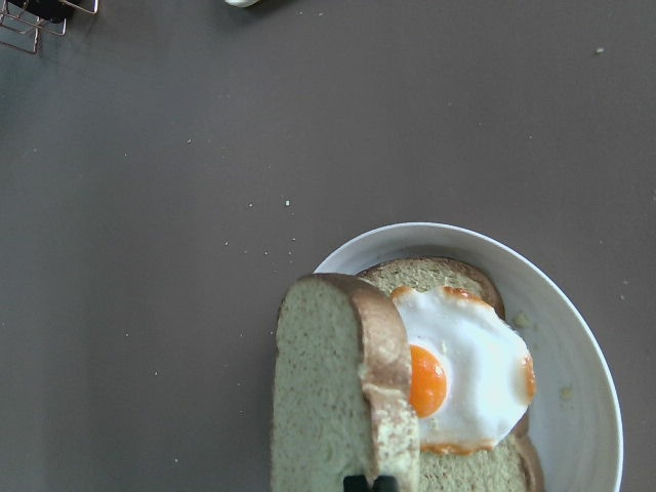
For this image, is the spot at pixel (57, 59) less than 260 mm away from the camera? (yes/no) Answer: No.
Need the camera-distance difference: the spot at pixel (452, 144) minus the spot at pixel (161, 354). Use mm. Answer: -164
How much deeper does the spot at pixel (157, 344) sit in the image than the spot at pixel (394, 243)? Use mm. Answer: 172
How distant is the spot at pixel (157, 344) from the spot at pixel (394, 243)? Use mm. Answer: 283
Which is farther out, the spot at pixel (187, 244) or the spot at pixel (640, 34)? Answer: spot at pixel (187, 244)
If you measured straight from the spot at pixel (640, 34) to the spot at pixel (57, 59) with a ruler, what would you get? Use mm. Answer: 675
